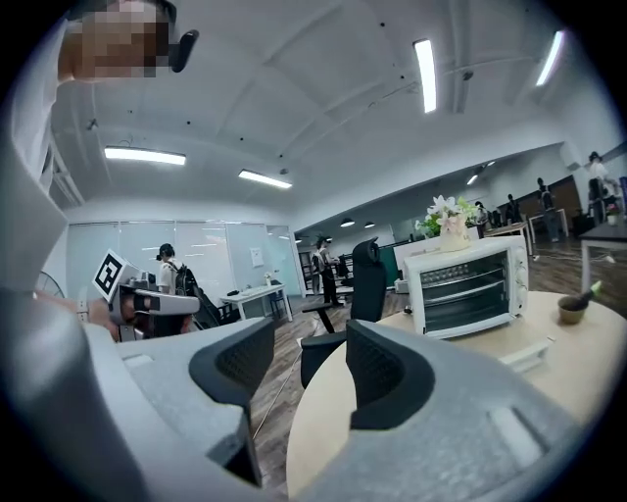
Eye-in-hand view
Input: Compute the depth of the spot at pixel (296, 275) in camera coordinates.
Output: 4.6m
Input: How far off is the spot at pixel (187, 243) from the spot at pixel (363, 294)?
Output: 3.2m
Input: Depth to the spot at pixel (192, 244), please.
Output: 2.5m
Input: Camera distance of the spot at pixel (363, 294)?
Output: 0.9m
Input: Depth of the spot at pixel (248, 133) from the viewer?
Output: 2.3m
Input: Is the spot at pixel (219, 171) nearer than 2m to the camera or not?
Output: no
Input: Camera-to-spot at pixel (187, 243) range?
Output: 2.5m
